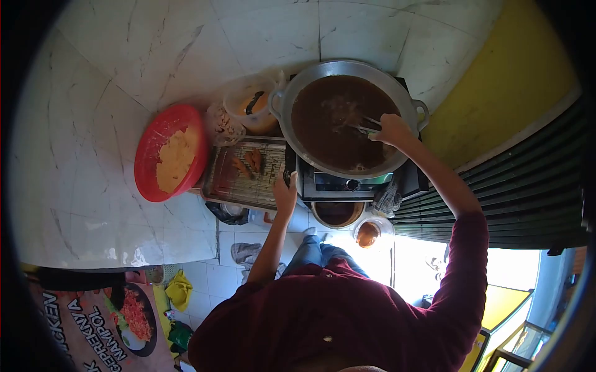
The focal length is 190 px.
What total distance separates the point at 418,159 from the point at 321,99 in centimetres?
36.9

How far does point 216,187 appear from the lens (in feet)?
2.463

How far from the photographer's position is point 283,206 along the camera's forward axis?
1.607 ft

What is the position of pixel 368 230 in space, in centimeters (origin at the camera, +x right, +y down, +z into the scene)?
(48.1, 35.1, 131.8)

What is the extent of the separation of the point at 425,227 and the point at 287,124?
78.3 centimetres

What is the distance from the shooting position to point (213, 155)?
0.761 m

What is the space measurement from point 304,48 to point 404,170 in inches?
21.83

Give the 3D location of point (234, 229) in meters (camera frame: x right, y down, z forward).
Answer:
(-0.541, 0.372, 1.423)

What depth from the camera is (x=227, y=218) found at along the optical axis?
1270mm

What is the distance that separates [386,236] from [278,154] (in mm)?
1025

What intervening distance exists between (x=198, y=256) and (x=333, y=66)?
1.382m

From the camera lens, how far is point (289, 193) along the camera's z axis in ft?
1.649

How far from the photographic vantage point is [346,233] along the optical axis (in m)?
1.332

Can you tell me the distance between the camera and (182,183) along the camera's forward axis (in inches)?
23.56

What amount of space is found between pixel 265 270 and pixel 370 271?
111.8 cm

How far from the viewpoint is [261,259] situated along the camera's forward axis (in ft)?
1.417

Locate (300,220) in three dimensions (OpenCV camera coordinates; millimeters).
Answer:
(-18, 276, 1360)

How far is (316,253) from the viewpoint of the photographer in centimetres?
81.6
